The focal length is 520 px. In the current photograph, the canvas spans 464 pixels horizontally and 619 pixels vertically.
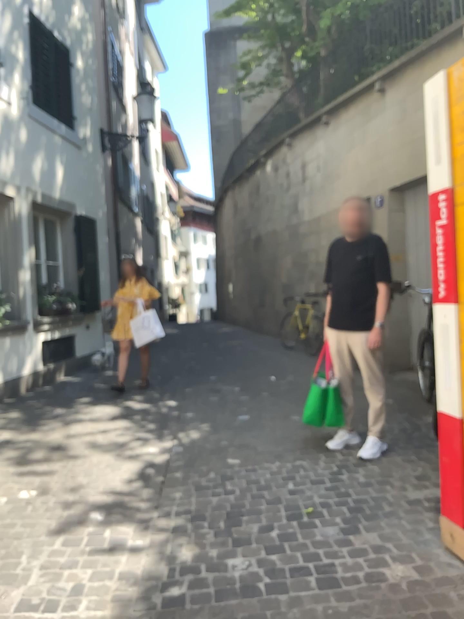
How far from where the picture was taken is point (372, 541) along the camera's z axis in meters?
2.55

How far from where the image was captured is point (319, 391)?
414 cm

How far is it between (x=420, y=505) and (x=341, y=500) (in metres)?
0.43

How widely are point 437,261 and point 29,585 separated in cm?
231

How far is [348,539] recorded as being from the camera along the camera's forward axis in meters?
2.59

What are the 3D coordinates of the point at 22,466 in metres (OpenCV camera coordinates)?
(-1.55, 1.17, 3.86)

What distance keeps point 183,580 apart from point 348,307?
84.3 inches

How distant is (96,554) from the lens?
2596 millimetres

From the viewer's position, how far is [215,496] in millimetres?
3221

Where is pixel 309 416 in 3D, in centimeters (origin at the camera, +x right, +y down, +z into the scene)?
(60, 84, 408)

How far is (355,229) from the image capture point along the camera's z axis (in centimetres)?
379

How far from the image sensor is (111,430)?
4828mm

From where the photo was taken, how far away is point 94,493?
3.36 metres

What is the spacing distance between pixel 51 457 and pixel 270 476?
1.78m

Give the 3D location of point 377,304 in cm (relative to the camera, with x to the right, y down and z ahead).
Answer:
(103, -2, 375)

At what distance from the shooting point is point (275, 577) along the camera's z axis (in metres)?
2.31

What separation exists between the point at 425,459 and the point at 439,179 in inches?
83.9
